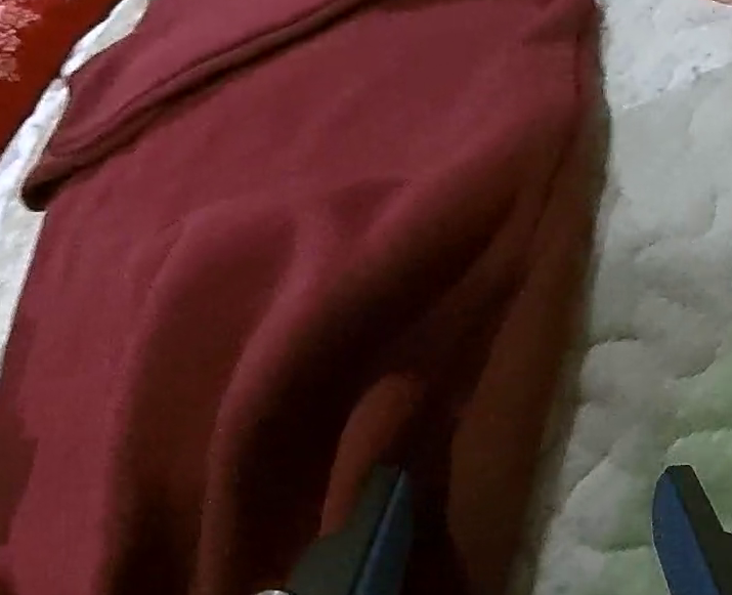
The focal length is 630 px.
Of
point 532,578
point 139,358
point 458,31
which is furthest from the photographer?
point 458,31

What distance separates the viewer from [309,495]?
14.9cm

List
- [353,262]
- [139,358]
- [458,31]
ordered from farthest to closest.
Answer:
[458,31], [139,358], [353,262]

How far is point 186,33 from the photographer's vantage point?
33.7 cm

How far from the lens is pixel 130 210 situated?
0.960 ft

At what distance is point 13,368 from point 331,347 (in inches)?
10.28

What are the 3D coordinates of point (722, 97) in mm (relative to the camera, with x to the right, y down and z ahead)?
(91, -54, 141)

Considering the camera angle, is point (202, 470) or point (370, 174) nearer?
point (202, 470)

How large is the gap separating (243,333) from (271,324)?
0.019m

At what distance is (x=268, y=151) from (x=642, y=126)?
0.141 metres

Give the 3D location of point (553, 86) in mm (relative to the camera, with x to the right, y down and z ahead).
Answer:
(50, -60, 164)

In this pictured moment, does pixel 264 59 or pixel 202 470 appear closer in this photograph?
pixel 202 470

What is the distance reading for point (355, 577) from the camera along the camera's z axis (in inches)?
3.36

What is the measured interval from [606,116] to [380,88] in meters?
0.085

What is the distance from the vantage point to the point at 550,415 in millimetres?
135

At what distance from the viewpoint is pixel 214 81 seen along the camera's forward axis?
301mm

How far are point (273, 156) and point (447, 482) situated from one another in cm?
14.7

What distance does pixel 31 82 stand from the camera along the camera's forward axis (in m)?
0.631

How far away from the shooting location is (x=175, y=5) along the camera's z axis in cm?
44.3

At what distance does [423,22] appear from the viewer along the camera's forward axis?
8.74 inches

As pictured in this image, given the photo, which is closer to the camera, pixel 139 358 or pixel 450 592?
pixel 450 592

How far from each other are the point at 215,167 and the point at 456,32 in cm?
11.3

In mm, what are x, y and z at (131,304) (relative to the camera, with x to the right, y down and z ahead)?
(-97, 2, 247)
